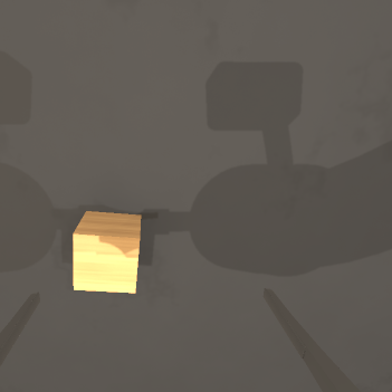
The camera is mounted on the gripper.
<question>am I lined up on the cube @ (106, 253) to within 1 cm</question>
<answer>nope</answer>
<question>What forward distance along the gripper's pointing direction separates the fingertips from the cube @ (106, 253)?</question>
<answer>62 mm</answer>
